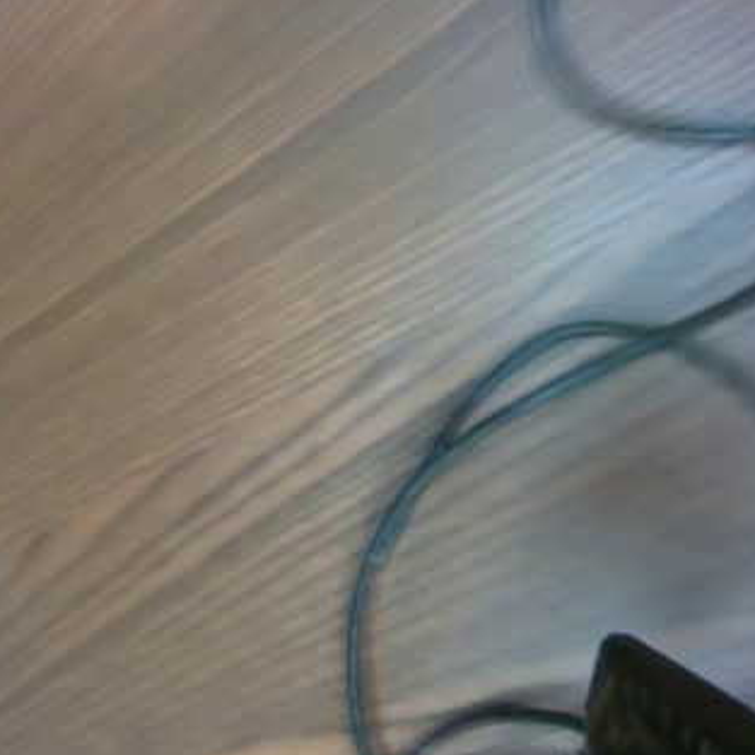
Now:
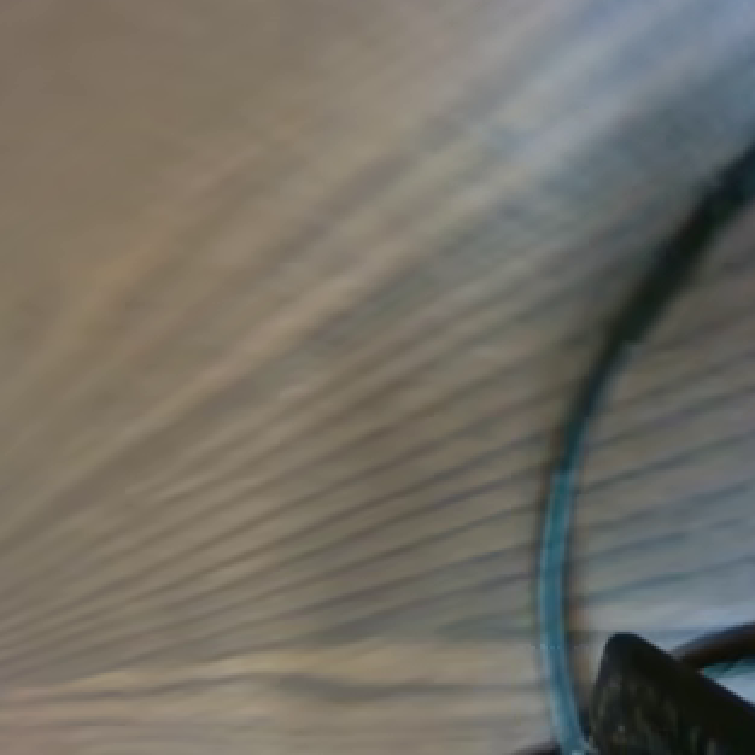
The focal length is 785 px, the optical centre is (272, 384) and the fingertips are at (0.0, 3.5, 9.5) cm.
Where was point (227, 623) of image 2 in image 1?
[171, 743]
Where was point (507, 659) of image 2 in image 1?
[337, 748]
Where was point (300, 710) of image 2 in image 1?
out of view
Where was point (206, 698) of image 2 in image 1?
out of view
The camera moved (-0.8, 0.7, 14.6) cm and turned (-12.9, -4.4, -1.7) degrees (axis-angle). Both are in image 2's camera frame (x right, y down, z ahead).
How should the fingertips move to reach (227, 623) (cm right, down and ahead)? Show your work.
In image 1: (171, 743)
Lens distortion: small
Without the rotation = (171, 743) rotated by (12.9, 4.4, 1.7) degrees = (230, 543)
Disparity in y = 543 - 623 = -80 px
Pixels from centre = 543 - 384 = 159 px
Depth = (focal length * move down - pixels from centre * move ahead) / disparity = (785 * 0.7 - 159 * 14.6) / (-80) = (549.5 - 2321.4) / (-80) = -1771.9 / (-80) = 22.1 cm
Right of the camera = (x - centre x) * depth / focal length = (227 - 272) * 22.1 / 785 = -1.3 cm
Down from the camera = (y - centre y) * depth / focal length = (623 - 384) * 22.1 / 785 = 6.7 cm
Offset = (right, down, depth) - fingertips = (-1.3, 6.7, 22.1) - (0.0, 3.5, 9.5) = (-1.3, 3.2, 12.6) cm
Would the fingertips close on that exact spot? no
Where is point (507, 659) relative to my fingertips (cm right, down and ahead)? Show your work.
In image 1: (337, 748)
Lens distortion: small
Without the rotation = (337, 748) rotated by (12.9, 4.4, 1.7) degrees = (384, 555)
Disparity in x = 384 - 507 = -123 px
Pixels from centre = 384 - 272 = 112 px
Depth = (focal length * move right - pixels from centre * move ahead) / disparity = (785 * (-0.8) - 112 * 14.6) / (-123) = (-628 - 1635.2) / (-123) = -2263.2 / (-123) = 18.4 cm
Right of the camera = (x - centre x) * depth / focal length = (507 - 272) * 18.4 / 785 = 5.5 cm
Down from the camera = (y - centre y) * depth / focal length = (659 - 384) * 18.4 / 785 = 6.4 cm
Offset = (right, down, depth) - fingertips = (5.5, 6.4, 18.4) - (0.0, 3.5, 9.5) = (5.5, 2.9, 8.9) cm
Would the fingertips close on that exact spot? no
